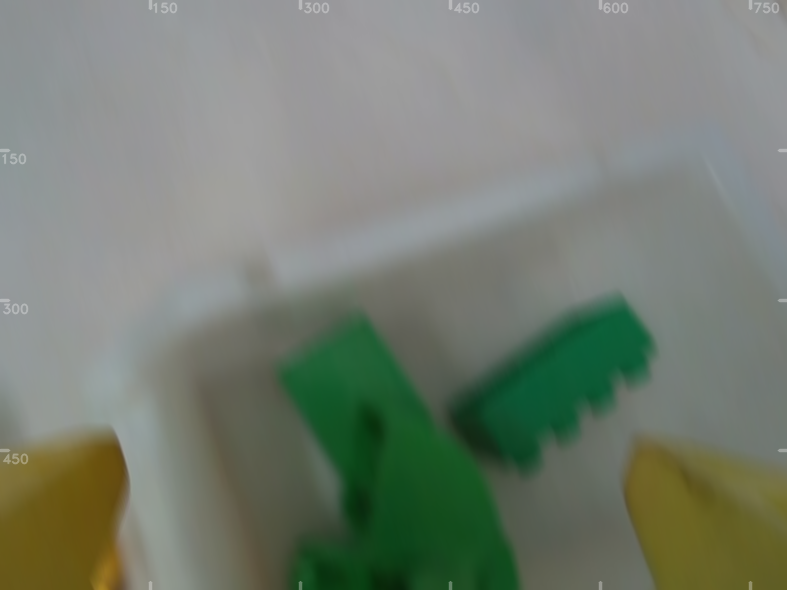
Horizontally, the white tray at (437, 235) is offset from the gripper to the right.
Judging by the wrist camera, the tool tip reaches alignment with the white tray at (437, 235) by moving up.
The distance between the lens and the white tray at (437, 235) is 116 mm.
